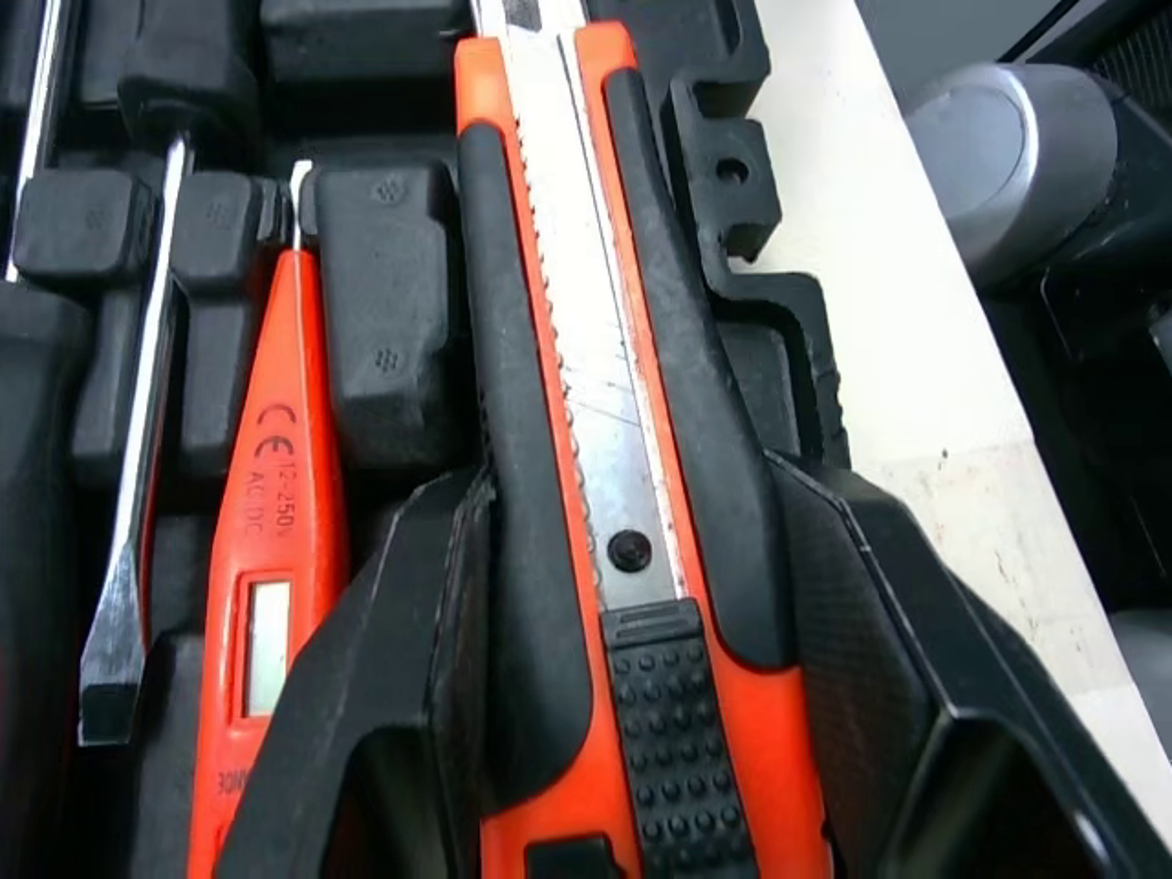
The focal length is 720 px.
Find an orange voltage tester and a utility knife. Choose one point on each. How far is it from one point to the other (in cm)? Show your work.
Orange voltage tester: at (277, 531), depth ≈ 9.1 cm
Utility knife: at (623, 475), depth ≈ 9.0 cm
Gap across the image ≈ 4.5 cm
Depth gap = 9.1 − 9.0 = 0.1 cm
Distance = √(gap across the image² + depth gap²) = √(4.5² + 0.1²) = 4.5 cm
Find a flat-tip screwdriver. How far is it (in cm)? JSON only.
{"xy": [138, 497], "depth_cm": 9.7}
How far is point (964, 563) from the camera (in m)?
0.136
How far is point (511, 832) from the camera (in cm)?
7.4
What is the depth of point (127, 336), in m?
0.106
